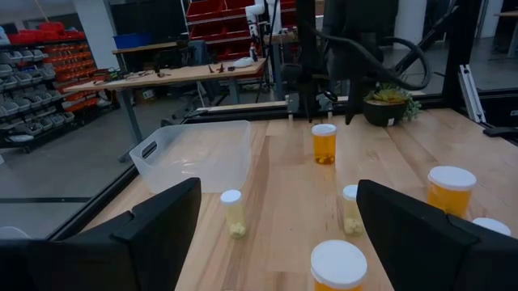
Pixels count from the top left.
In the image from the wrist camera, what shift lines the gripper up on the round white cap at pixel (231, 196), in centimetres? Positive means left and down. (+4.8, +11.4)
How far ahead of the fingertips, along the approach axis, is the round white cap at pixel (231, 196), in centimetres? 19.0
